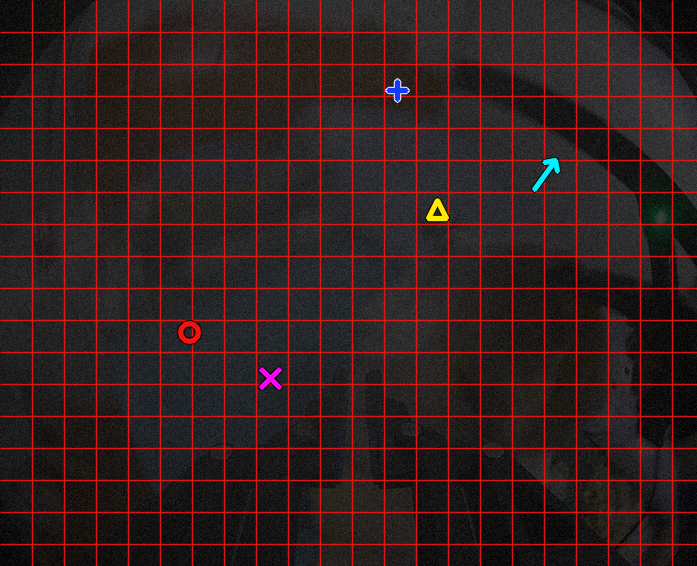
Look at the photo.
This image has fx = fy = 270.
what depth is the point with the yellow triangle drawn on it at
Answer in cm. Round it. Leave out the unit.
87
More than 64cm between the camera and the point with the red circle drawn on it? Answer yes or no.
No
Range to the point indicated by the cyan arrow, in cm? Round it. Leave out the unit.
110
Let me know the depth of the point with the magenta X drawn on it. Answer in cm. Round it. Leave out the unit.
40
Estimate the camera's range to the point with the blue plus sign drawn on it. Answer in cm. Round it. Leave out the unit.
103
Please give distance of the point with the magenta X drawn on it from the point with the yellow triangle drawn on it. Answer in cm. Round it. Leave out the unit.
78
